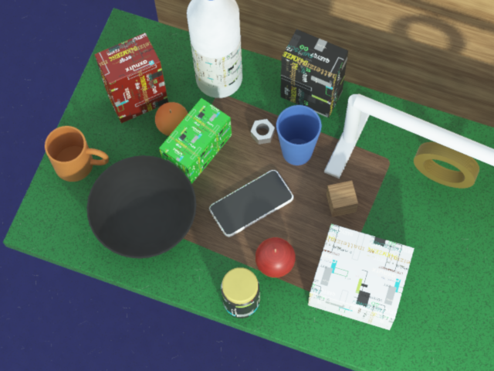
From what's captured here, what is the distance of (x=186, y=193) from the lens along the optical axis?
1844 mm

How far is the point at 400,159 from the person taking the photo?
1901 millimetres

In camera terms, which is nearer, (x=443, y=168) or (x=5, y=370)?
(x=443, y=168)

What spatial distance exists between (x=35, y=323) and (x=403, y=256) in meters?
1.332

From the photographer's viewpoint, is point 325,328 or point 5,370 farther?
point 5,370

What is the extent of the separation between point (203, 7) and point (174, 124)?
259 mm

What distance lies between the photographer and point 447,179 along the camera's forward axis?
1831 mm

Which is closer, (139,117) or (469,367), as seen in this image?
(469,367)

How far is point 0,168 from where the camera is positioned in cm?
292.9

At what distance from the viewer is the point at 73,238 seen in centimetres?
185.8

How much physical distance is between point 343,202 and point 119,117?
1.462ft

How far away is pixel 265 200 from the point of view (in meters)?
1.867

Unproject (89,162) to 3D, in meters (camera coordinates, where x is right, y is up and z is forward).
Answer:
(-0.285, 0.041, 1.877)

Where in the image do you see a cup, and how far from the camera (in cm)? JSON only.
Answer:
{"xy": [298, 131], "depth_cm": 189.3}

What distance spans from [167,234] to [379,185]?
392mm

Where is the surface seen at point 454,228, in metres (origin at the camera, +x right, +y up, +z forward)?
(0.368, -0.076, 1.851)

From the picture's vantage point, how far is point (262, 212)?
1859mm

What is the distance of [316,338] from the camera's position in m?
1.783
